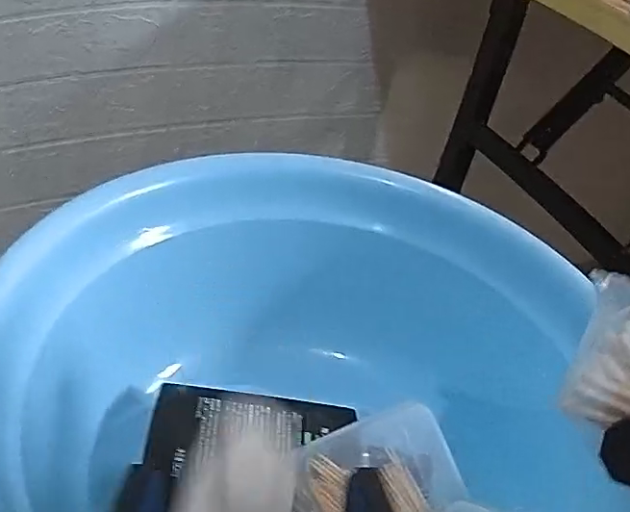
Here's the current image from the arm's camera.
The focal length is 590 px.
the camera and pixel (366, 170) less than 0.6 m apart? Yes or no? Yes.
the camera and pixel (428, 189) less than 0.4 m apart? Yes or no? Yes.
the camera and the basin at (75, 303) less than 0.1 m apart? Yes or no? No.
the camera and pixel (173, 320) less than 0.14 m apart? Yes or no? No.
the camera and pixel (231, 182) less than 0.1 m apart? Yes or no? No.
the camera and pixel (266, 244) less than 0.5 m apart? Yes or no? Yes.
